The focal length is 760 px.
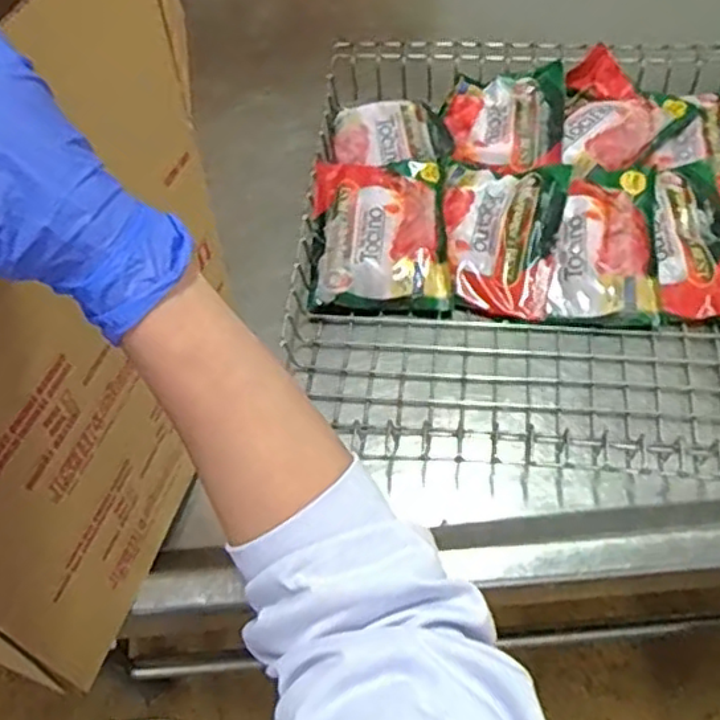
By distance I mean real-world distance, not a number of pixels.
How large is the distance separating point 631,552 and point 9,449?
408 millimetres

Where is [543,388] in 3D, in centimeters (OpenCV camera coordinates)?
(14.8, 2.3, 61.5)

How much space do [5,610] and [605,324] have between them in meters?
0.47

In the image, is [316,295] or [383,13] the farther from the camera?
[383,13]

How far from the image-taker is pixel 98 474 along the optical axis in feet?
1.50

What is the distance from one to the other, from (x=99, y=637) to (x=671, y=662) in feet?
3.37

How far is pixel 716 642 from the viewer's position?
1.22 meters

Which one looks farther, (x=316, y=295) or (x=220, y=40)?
(x=220, y=40)

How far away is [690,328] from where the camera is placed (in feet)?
2.06

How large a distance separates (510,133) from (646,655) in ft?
3.02

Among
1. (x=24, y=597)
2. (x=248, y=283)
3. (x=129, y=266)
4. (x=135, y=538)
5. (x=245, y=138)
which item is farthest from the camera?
(x=245, y=138)

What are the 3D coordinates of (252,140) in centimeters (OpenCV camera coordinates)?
(-11.3, -22.9, 79.8)

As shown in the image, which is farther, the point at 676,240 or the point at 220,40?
the point at 220,40

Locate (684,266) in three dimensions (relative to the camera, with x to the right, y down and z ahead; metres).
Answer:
(0.268, -0.077, 0.630)

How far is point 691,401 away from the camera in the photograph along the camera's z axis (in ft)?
1.95

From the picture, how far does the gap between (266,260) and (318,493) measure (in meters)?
0.41

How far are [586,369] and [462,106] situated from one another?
284 mm

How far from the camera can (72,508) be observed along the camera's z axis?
0.44 m

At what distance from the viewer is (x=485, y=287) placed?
0.65m

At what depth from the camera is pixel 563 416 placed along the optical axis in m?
0.60

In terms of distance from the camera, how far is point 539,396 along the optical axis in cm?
61.1

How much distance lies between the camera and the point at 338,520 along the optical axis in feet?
1.00

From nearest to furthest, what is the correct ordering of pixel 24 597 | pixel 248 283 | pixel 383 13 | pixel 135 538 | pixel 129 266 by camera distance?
1. pixel 129 266
2. pixel 24 597
3. pixel 135 538
4. pixel 248 283
5. pixel 383 13
